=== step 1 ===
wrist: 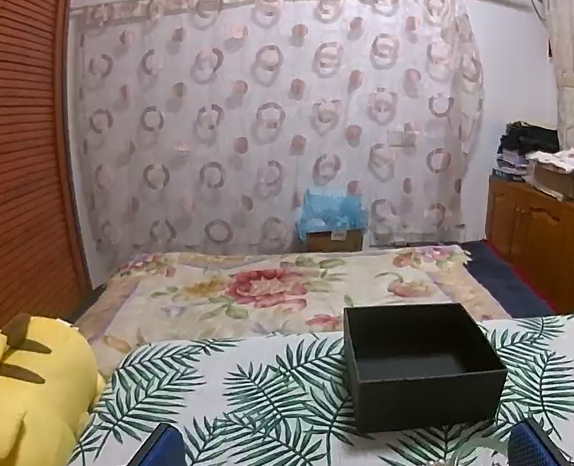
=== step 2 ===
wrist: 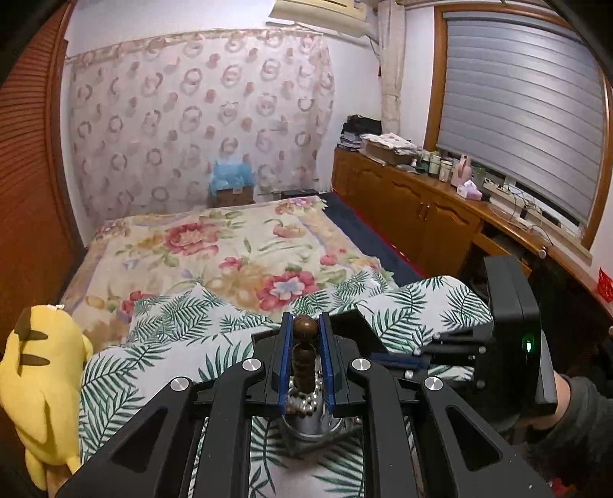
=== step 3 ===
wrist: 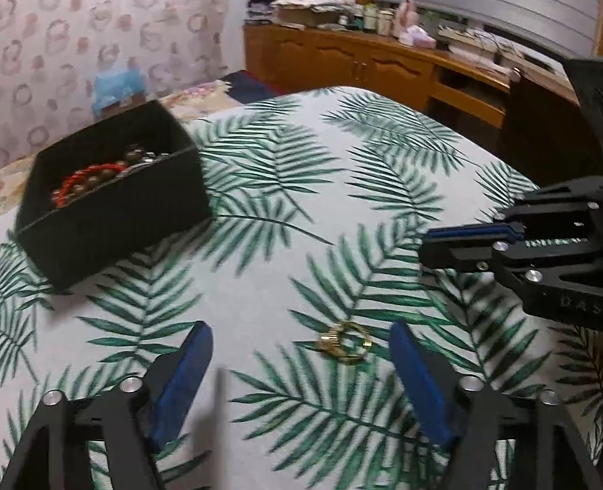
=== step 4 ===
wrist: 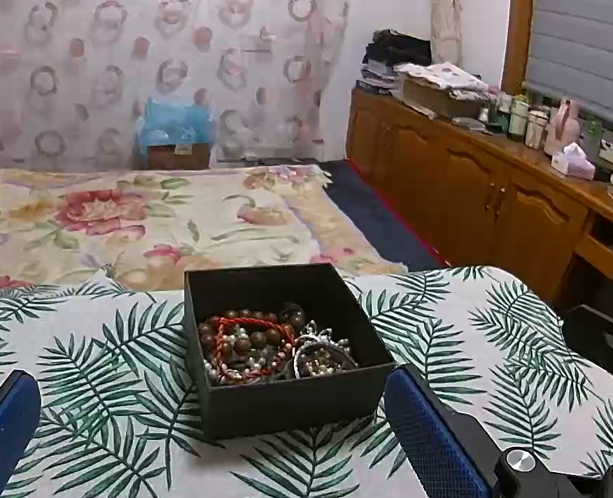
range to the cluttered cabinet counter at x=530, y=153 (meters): 1.51
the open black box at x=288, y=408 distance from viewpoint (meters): 0.27
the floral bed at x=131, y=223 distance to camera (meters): 1.09
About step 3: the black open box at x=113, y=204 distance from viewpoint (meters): 0.14
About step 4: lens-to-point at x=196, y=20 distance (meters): 1.84
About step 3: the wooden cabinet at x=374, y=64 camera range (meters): 1.21
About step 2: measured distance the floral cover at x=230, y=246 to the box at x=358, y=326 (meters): 0.82
